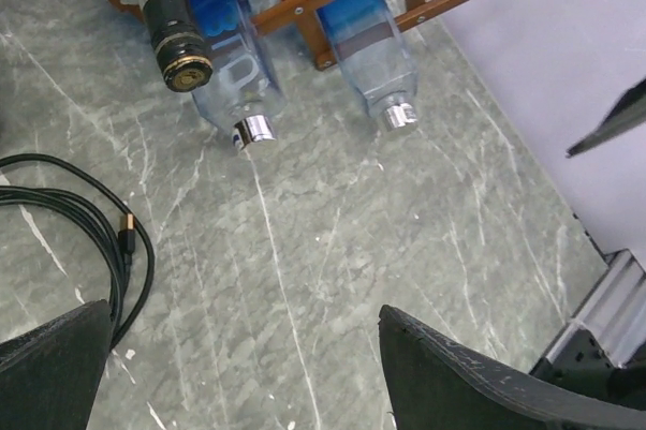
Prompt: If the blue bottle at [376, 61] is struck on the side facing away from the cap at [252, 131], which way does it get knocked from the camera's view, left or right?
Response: left

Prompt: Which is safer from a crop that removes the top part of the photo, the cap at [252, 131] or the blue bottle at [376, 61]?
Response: the cap

